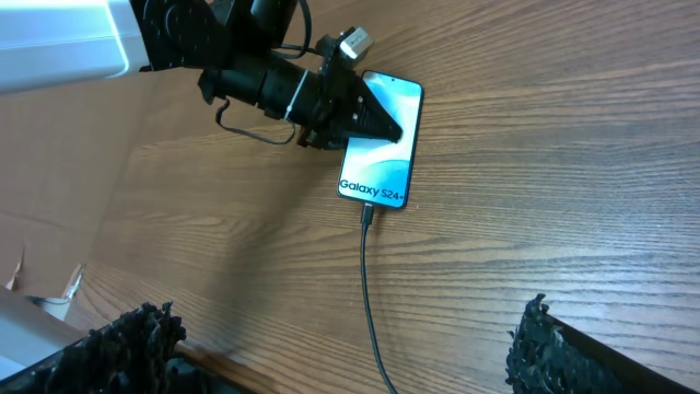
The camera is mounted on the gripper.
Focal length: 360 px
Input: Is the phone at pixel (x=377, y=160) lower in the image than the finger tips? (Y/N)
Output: N
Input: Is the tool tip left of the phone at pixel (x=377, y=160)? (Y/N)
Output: Y
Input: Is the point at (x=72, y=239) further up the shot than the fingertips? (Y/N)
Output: Y
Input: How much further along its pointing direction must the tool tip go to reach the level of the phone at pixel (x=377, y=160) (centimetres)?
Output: Around 30.3 cm
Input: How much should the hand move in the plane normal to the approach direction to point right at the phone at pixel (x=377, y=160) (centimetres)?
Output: 3.2 cm to the right, 5.7 cm down
